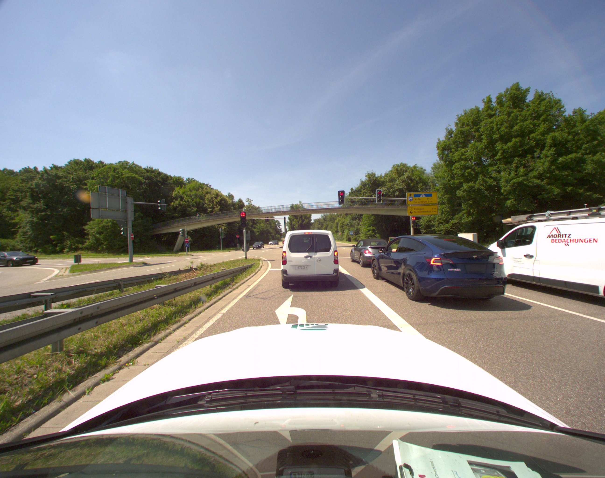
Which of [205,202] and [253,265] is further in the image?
[205,202]

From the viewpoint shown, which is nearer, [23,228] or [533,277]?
[533,277]

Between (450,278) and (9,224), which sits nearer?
(450,278)

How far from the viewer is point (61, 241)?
45130 mm

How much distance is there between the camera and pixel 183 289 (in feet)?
16.6

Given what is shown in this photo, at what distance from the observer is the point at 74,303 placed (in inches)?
211

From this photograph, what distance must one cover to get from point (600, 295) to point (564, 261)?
2.93 feet

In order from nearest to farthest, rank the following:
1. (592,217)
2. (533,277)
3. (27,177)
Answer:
(592,217)
(533,277)
(27,177)

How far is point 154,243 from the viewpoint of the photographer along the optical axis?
1831 inches

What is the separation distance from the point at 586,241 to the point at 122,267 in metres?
24.0

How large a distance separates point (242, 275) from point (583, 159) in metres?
24.9

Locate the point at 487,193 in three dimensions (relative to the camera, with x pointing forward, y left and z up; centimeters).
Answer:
(1975, -1580, 380)

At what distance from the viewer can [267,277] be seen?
29.2 feet

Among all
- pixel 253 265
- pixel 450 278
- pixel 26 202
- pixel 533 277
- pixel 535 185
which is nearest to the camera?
pixel 450 278

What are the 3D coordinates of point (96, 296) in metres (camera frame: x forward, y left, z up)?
(6.22, 5.79, -1.59)

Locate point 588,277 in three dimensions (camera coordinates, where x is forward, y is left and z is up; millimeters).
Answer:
(4929, -6134, -848)

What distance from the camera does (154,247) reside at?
45880 mm

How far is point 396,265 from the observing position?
6.43 m

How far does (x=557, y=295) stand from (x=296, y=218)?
44.9m

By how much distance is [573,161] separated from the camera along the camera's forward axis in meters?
16.4

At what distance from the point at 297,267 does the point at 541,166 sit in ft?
65.5

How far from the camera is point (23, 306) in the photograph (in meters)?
4.55

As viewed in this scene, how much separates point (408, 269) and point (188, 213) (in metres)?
55.5
